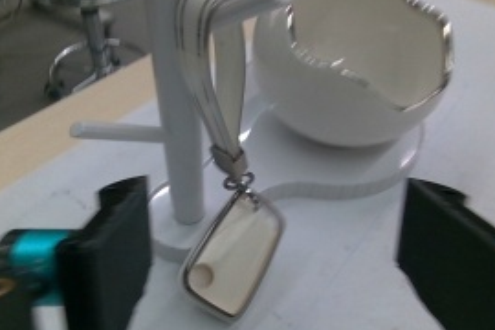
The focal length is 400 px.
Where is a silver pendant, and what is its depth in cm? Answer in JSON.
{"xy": [233, 255], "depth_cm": 21.5}
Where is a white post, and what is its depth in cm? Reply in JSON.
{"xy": [175, 103], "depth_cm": 17.4}
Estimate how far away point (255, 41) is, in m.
0.26
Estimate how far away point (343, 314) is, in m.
0.22
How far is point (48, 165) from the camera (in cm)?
28.3
